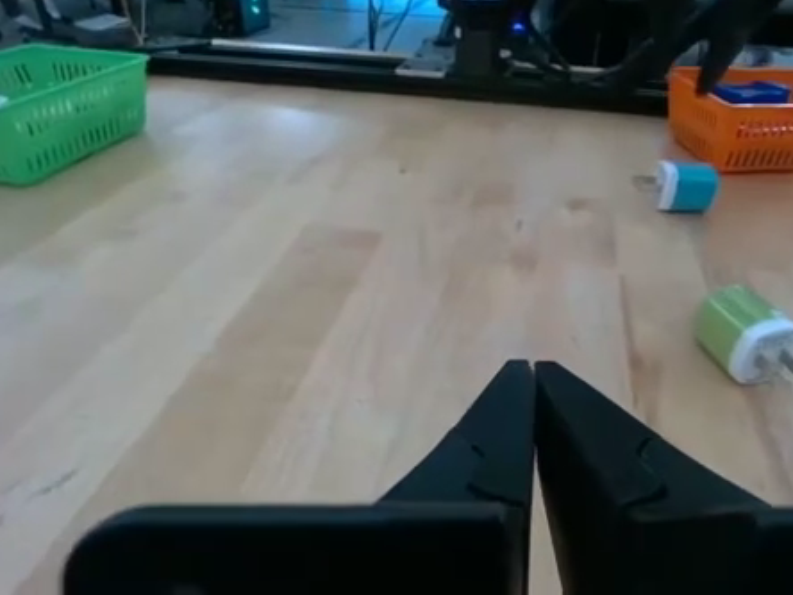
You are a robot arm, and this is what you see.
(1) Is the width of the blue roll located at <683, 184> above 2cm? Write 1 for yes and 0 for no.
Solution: 1
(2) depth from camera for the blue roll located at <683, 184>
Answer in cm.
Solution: 37.0cm
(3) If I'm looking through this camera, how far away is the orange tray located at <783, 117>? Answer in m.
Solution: 0.414m
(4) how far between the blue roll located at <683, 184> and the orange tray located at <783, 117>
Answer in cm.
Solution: 11.4cm
